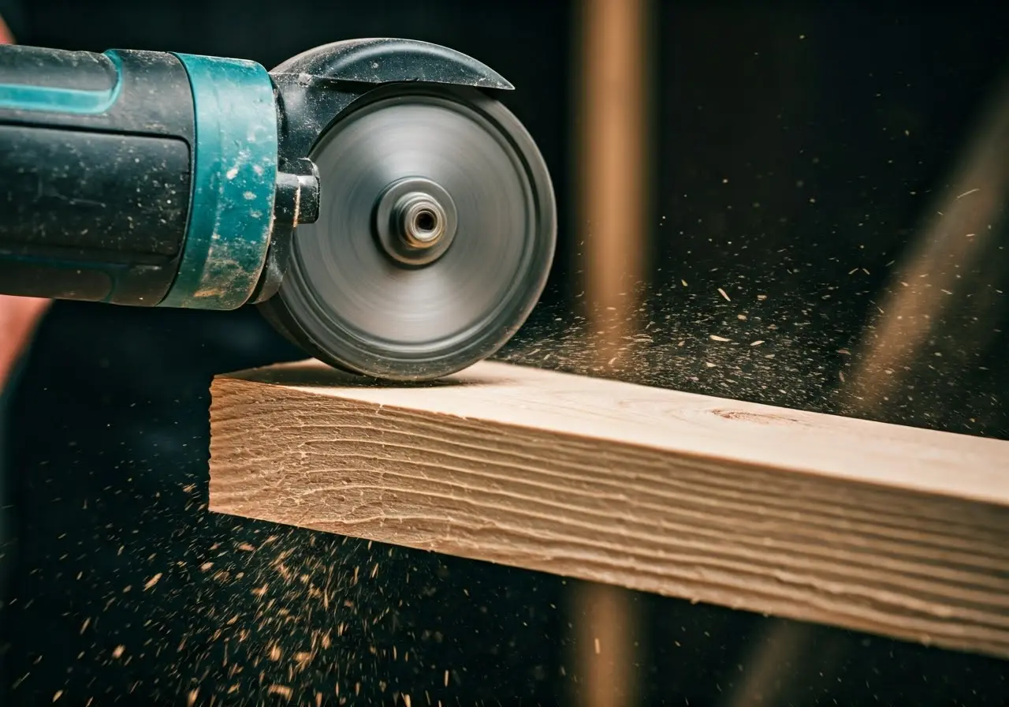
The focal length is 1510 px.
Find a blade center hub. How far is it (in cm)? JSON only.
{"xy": [415, 220], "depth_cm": 58.0}
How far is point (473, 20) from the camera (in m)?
0.770
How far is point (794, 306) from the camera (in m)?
0.760
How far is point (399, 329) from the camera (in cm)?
58.9
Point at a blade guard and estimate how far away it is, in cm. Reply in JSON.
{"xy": [333, 95], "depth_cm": 56.5}
